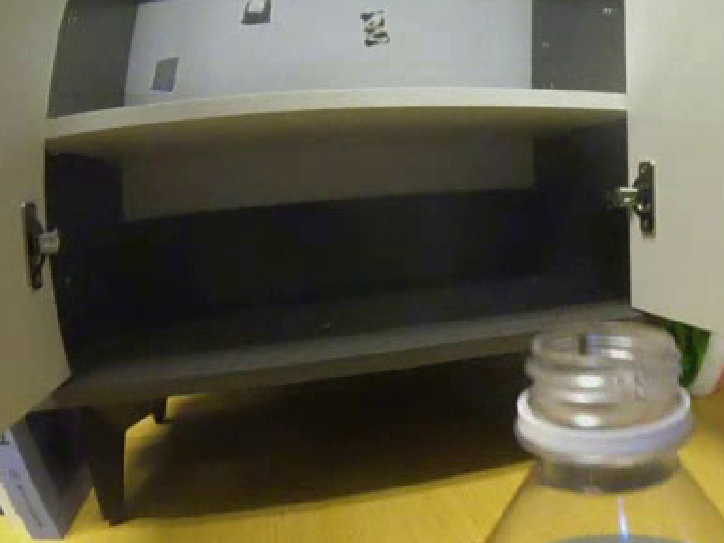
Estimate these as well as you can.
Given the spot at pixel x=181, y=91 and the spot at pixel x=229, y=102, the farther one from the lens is the spot at pixel x=181, y=91.
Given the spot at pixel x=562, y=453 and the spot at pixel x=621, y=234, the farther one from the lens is the spot at pixel x=621, y=234.
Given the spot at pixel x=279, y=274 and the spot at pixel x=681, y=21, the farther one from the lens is the spot at pixel x=279, y=274.
